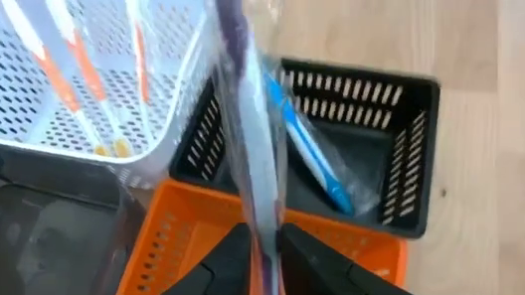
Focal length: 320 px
Along the approach direction, how far is the white basket at pixel 22,109 past the fingertips? Give it in cm.
Answer: about 20.9 cm
Gripper-frame vertical error to the white basket at pixel 22,109? Give it in cm.
Answer: up: 1.2 cm
Along the approach direction, how far must the gripper still advance to reach the black basket at pixel 381,158? Give it in cm.
Answer: about 14.1 cm
how far up or down should you move the gripper, in its own frame, to line up on the orange basket at pixel 171,252? Give it in cm.
Answer: down: 7.4 cm
